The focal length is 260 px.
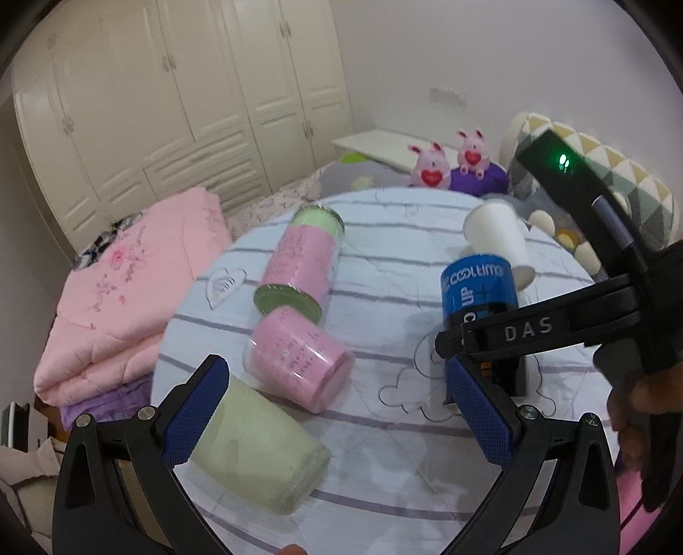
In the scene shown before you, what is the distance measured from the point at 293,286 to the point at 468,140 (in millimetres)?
810

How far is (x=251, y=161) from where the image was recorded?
1653 millimetres

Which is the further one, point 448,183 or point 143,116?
point 143,116

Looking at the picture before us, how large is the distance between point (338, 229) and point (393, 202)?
0.145 meters

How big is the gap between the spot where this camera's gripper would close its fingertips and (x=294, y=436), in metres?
0.065

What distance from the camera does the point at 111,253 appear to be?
829mm

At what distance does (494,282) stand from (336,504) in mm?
195

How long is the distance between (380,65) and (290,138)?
0.843 meters

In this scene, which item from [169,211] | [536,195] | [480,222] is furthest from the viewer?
[169,211]

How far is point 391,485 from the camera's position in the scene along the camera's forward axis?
14.2 centimetres

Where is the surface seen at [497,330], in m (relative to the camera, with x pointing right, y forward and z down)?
(0.076, 0.105, 0.023)

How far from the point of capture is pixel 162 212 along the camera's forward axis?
1003 mm

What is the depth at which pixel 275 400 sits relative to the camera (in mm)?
206

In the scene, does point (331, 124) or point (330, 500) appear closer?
point (330, 500)

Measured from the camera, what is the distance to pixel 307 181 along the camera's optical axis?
5.008ft

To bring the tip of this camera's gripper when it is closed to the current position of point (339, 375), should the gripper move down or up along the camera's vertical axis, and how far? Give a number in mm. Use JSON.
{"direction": "down", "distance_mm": 35}

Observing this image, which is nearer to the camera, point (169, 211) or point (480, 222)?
point (480, 222)

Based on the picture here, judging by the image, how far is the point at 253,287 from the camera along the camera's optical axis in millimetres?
310

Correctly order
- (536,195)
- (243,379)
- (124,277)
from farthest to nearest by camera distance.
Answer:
(124,277) > (536,195) > (243,379)

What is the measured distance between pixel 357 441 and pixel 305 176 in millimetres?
2009

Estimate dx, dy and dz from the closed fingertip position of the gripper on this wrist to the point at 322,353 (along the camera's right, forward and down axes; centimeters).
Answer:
(-0.9, 4.7, 1.6)

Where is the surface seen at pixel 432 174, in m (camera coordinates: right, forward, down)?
(0.254, 0.621, -0.280)

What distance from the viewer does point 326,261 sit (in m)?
0.254

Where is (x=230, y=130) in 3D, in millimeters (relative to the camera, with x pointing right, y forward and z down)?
(-702, 1455, -1006)

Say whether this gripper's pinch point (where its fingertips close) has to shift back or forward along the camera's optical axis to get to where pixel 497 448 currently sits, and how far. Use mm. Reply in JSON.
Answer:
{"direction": "back", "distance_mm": 72}

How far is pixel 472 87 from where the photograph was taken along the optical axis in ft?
2.808

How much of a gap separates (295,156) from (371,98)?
2.331 feet
